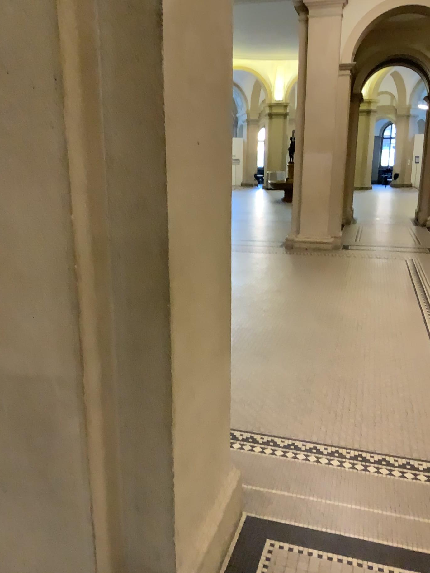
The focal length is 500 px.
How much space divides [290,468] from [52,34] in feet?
7.50

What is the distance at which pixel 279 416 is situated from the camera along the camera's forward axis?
317cm

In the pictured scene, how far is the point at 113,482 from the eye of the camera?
1539 mm

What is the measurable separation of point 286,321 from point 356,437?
82.4 inches

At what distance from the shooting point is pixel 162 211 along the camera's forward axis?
4.45 feet

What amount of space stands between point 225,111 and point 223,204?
328mm

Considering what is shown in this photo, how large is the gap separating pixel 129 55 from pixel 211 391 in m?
1.19

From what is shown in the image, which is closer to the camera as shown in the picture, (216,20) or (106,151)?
(106,151)

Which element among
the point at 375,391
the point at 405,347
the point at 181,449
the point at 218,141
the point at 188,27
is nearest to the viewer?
the point at 188,27

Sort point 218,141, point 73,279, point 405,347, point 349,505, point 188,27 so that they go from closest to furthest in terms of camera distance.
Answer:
1. point 73,279
2. point 188,27
3. point 218,141
4. point 349,505
5. point 405,347

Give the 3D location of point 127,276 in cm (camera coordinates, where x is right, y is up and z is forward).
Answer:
(-25, 3, 142)

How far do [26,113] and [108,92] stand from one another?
0.76 ft

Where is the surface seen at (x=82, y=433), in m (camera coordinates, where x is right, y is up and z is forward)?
(-0.36, -0.41, 1.38)

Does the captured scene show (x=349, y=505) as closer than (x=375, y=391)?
Yes

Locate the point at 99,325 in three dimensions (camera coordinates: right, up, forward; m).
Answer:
(-0.33, -0.11, 1.41)

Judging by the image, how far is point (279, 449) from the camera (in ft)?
9.22

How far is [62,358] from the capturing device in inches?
52.5

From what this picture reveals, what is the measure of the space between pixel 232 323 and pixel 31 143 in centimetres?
375

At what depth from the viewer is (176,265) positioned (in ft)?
4.84

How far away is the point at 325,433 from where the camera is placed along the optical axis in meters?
2.98

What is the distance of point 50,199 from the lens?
1.23m

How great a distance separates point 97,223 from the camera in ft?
4.35
